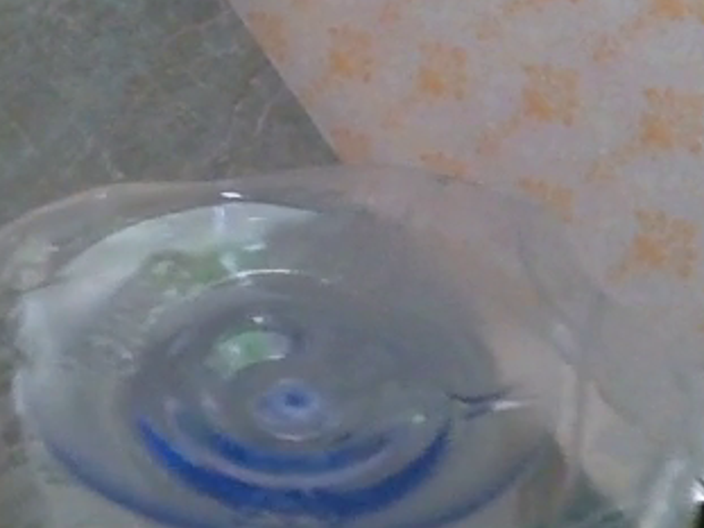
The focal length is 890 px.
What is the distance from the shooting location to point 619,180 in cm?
69.5

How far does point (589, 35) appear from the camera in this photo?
673mm

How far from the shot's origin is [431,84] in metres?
0.758

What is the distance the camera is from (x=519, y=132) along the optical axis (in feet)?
2.390

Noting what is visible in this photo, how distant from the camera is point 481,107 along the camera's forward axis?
0.739 m

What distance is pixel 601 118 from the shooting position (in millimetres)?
688

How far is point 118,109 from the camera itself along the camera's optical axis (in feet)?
2.040

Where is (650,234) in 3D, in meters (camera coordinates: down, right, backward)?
(-0.023, 0.227, -0.696)

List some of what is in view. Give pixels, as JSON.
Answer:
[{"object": "clear bottle", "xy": [293, 445]}]

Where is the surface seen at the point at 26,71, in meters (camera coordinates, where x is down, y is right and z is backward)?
(-0.130, -0.221, -0.584)

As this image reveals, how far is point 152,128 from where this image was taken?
2.083 feet
